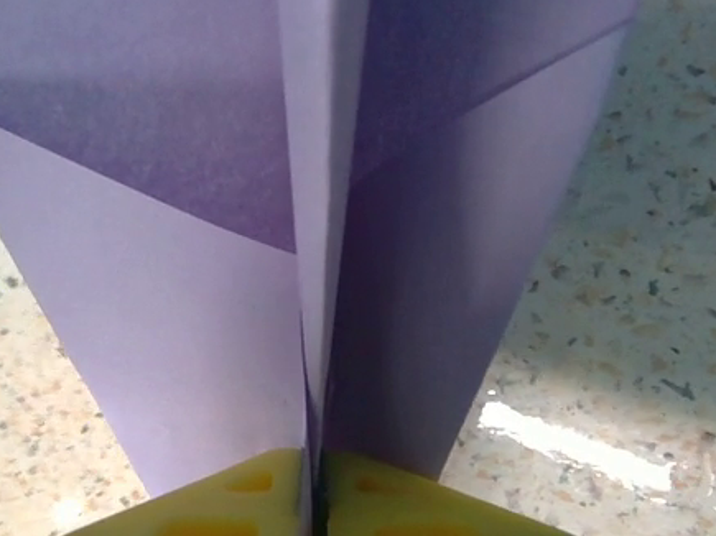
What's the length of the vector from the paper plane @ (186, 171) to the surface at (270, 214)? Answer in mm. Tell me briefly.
~12 millimeters
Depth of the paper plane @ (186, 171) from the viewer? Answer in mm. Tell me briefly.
The depth is 79 millimeters.
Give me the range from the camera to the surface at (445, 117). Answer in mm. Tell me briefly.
Roughly 77 millimeters from the viewpoint.
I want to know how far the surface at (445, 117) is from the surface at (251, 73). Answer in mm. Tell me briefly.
I get 24 millimeters.
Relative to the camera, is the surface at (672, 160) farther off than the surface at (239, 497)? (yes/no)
Yes.
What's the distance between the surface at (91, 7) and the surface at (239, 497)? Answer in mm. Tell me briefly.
62 millimeters or so.
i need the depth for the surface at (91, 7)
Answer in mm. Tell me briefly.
The surface at (91, 7) sits about 76 millimeters away.
